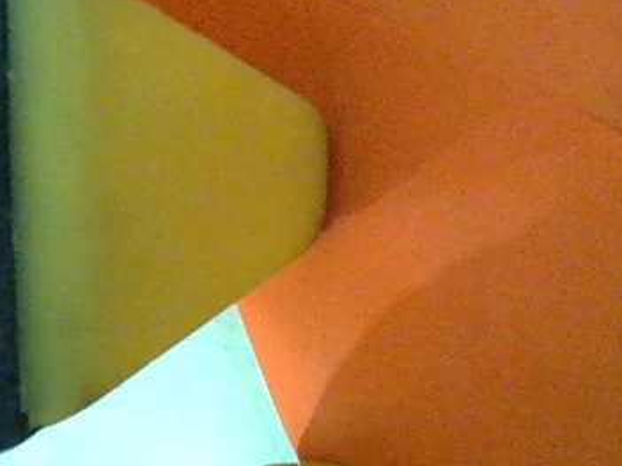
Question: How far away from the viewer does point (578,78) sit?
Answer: 63 millimeters, roughly.

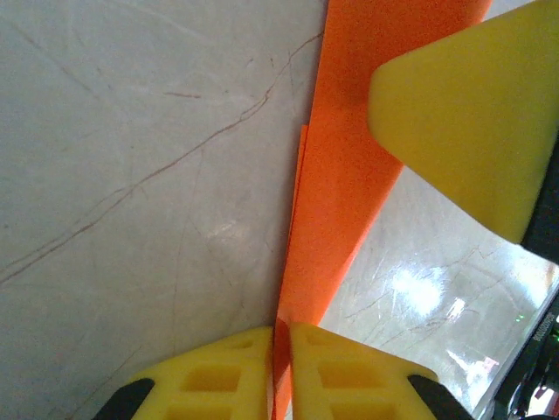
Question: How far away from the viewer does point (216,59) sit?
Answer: 63 millimeters, roughly.

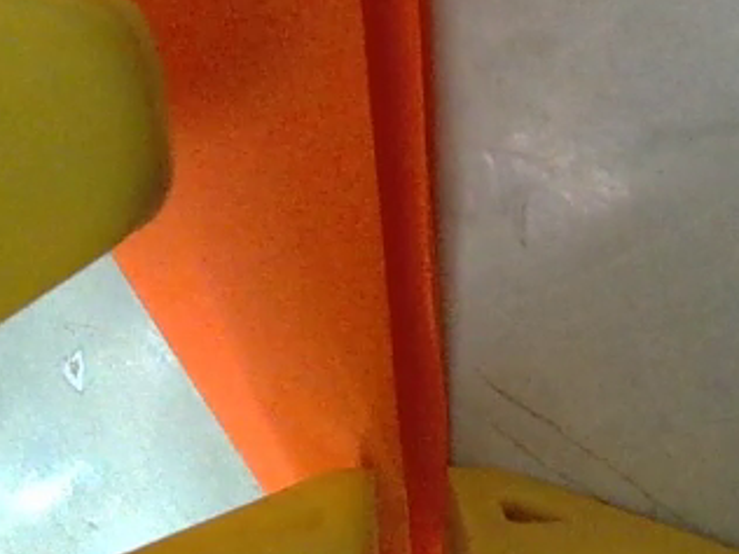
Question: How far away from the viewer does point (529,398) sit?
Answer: 83 millimeters, roughly.

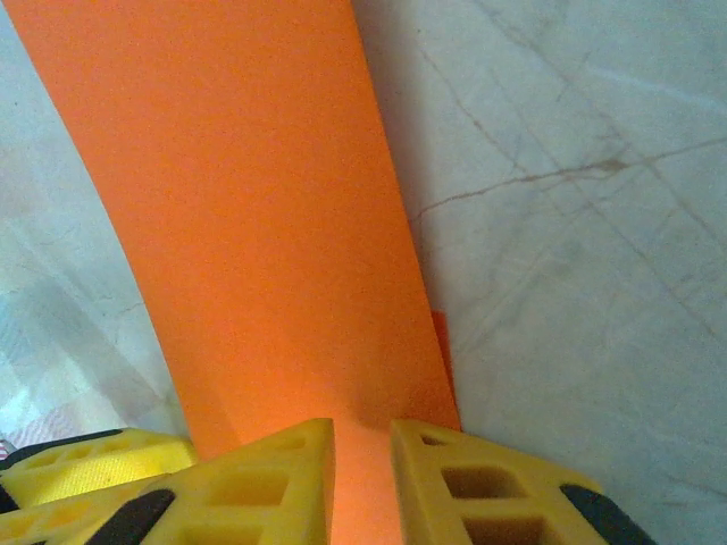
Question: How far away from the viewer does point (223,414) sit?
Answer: 134 millimeters, roughly.

